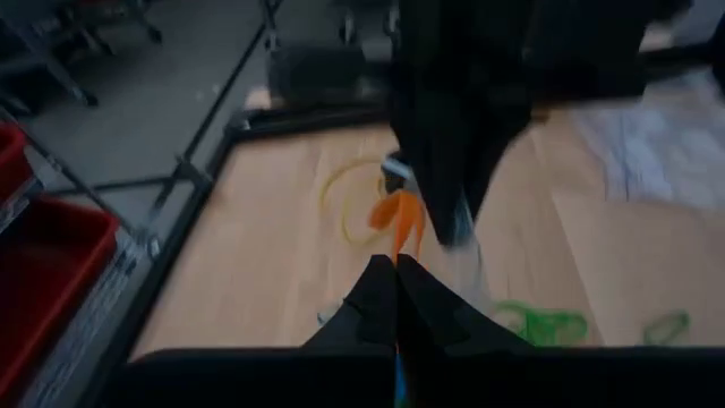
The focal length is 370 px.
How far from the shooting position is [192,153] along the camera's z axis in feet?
6.582

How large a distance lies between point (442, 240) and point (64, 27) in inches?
160.54

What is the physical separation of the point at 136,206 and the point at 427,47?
200.7cm

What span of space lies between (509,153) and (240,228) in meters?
0.372

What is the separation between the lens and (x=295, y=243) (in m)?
0.460

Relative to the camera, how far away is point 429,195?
0.620 feet

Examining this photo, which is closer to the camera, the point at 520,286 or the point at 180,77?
the point at 520,286

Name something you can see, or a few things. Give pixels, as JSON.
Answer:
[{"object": "orange band", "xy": [399, 221]}]

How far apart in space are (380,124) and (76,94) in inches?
125.42

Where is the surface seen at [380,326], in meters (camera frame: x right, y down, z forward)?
(0.003, 0.021, 0.065)

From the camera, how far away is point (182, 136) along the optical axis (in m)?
2.167

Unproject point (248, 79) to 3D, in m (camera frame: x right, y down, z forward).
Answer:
(-0.792, -0.870, 2.488)

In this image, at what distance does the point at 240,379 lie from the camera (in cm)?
3.6

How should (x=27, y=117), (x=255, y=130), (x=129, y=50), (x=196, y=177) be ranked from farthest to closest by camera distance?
(x=129, y=50), (x=27, y=117), (x=255, y=130), (x=196, y=177)

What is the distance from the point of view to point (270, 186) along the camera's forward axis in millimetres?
544

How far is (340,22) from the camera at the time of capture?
2736mm

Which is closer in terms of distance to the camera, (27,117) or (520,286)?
(520,286)

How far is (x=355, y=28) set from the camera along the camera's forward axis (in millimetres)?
2616
